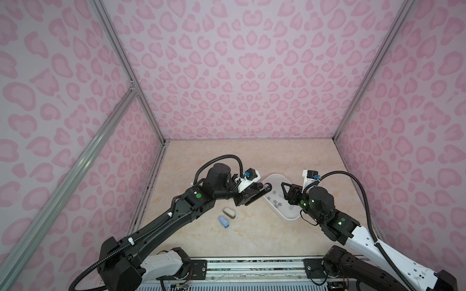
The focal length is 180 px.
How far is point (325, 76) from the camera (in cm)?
94.6
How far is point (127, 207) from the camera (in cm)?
90.7
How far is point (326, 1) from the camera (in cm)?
72.1
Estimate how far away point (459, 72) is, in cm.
57.3
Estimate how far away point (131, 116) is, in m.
0.94
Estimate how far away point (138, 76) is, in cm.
93.3
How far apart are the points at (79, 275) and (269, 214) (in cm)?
71.8
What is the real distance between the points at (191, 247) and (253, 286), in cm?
30.5
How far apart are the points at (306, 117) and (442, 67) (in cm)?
59.3
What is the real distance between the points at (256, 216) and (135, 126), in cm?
80.1
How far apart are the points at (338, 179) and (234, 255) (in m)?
0.70
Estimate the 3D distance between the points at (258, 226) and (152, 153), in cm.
79.8
